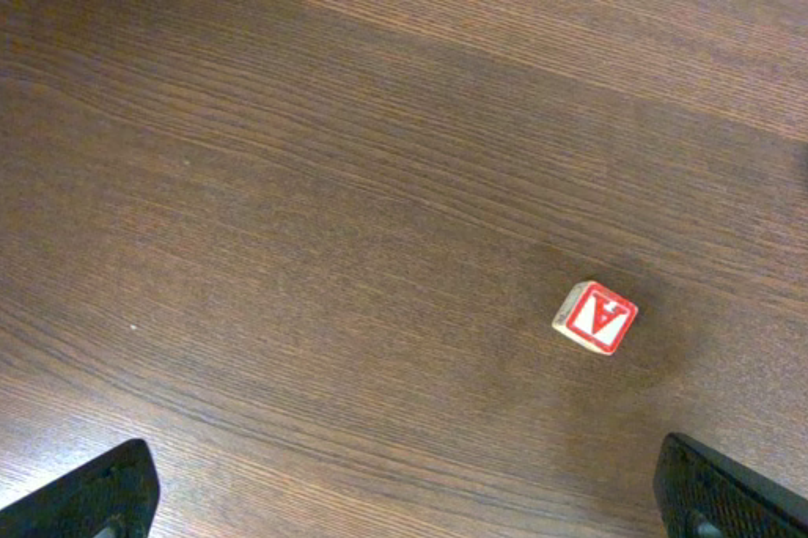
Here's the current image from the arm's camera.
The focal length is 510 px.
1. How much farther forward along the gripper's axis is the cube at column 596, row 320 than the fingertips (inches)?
6.5
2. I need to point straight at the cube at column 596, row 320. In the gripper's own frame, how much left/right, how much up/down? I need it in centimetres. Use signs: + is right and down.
+10.0, +6.4
